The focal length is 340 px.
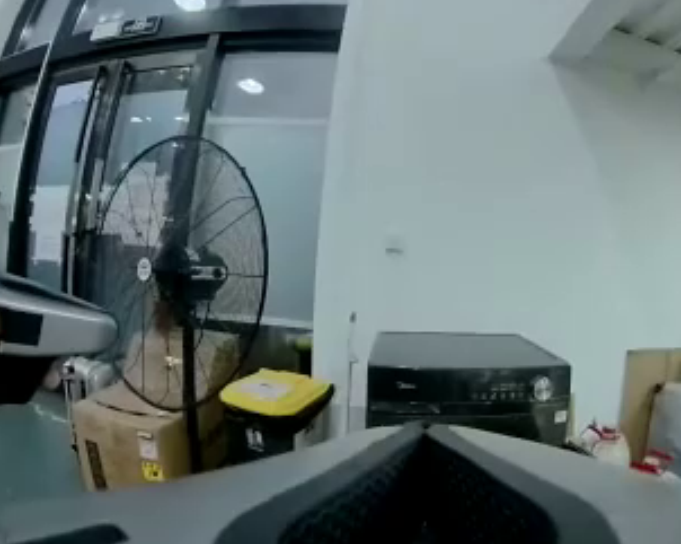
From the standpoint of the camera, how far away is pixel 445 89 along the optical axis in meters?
1.612

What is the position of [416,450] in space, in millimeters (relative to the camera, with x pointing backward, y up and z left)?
(-96, -55, -21)

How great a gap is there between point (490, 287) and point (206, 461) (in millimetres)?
1616

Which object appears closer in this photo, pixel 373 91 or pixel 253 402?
pixel 253 402

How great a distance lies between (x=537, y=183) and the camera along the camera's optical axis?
1.539 metres

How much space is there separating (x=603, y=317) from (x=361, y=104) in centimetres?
174.7

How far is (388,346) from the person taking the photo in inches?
44.87

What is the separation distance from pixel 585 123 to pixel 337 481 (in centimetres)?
214.4

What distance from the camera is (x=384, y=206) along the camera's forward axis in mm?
1668

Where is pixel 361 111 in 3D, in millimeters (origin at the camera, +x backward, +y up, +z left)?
(-1682, 831, -87)

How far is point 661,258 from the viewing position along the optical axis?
142.0 centimetres

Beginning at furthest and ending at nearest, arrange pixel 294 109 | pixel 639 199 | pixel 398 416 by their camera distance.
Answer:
pixel 294 109 > pixel 639 199 > pixel 398 416

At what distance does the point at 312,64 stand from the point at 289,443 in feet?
7.260

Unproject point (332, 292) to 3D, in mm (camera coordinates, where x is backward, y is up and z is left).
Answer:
(-1705, -100, 41)

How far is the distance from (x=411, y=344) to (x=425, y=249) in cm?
61.3

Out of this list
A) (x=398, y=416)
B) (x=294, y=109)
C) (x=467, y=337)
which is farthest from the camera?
(x=294, y=109)

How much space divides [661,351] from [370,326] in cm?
172.8

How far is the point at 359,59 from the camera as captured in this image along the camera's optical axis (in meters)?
1.683

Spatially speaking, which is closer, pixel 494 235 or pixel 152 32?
pixel 494 235

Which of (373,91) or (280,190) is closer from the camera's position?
(373,91)

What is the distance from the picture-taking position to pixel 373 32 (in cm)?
167.1

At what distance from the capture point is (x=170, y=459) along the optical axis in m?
1.245

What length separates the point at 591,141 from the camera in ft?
4.869
